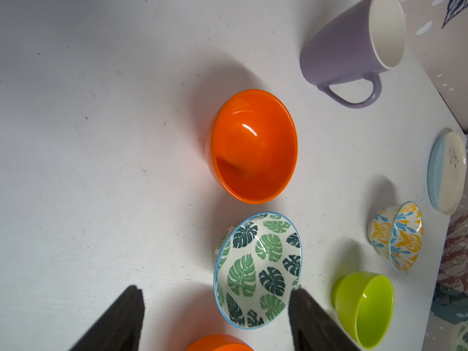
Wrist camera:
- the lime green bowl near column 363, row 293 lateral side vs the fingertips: right
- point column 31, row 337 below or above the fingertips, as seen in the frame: below
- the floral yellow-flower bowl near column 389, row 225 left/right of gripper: right
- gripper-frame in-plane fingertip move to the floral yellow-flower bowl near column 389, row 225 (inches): right by 12 and down by 6
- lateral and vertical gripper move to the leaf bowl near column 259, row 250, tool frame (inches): right by 2 and down by 5
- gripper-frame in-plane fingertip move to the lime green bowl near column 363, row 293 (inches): right by 9 and down by 8
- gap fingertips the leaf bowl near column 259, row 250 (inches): 8
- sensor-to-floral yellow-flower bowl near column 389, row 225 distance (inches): 15
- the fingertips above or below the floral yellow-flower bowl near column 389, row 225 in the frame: below
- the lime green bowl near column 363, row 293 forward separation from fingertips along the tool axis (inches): 6
